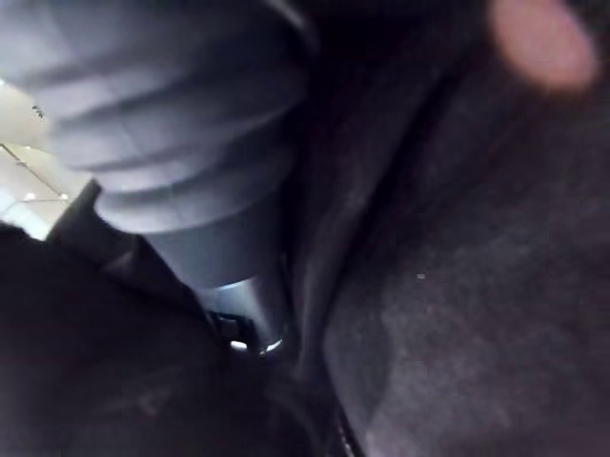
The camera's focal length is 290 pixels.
What depth would a depth sensor at the camera report for the dark fabric at pixel (457, 287), in millimeters? 46 millimeters
What is the distance between the camera and the spot at (42, 73), in millimeters? 40 millimeters
From the camera, how far is the spot at (487, 398), in millimeters? 42 millimeters
Say how far the spot at (563, 241) is from the dark fabric at pixel (457, 287). Use millimeters. 15 millimeters
How far from the camera would you say the spot at (109, 177) is, in millimeters? 51 millimeters
Measure how far the spot at (404, 327) and the spot at (109, 177) are from each other. Use millimeters. 58 millimeters
For this image, determine the depth of the spot at (530, 46). Use millimeters. 41 millimeters
depth from camera for the spot at (94, 125)
Use millimeters. 44 millimeters
